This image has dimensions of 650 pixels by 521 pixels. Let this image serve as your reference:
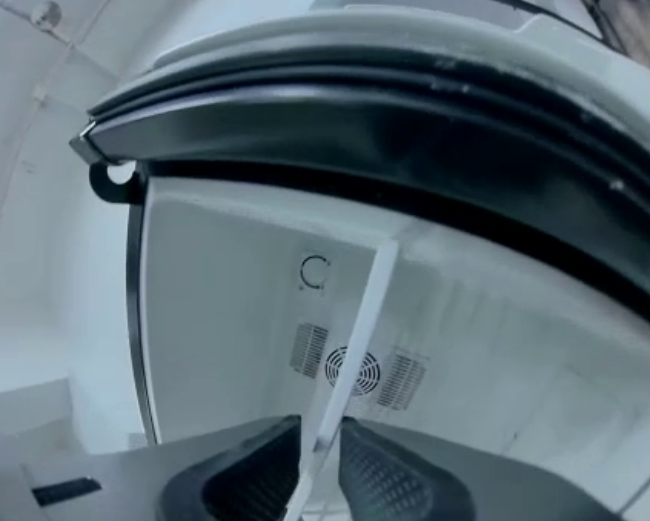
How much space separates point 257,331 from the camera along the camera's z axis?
0.28m

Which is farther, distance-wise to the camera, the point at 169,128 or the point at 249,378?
the point at 249,378

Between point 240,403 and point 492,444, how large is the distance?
37.1 cm

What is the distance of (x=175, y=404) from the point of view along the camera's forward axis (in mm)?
165

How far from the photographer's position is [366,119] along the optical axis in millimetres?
52

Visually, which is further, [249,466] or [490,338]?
[490,338]

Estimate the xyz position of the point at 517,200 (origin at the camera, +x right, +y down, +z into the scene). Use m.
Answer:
(0.050, -0.018, 0.052)

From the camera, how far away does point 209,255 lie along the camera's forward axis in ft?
0.60

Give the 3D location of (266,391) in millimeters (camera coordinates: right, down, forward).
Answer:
(-95, 209, 328)

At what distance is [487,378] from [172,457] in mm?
341

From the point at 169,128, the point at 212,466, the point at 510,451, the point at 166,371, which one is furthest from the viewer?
the point at 510,451

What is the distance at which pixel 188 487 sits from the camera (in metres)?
0.04

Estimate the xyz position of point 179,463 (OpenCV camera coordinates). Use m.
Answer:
(-0.046, 0.061, 0.046)

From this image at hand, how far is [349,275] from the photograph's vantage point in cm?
29.9

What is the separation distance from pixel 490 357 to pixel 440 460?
265 mm

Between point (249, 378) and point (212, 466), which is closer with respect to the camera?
point (212, 466)

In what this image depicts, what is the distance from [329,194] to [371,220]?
0.064ft

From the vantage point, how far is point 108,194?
0.375 ft

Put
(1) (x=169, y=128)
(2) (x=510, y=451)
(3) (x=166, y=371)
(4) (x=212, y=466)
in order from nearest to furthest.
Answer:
(4) (x=212, y=466), (1) (x=169, y=128), (3) (x=166, y=371), (2) (x=510, y=451)

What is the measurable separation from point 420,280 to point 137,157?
0.29 meters

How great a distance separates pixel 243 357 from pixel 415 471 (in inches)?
10.26

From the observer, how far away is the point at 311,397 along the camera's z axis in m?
0.32

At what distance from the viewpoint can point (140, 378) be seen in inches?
5.67
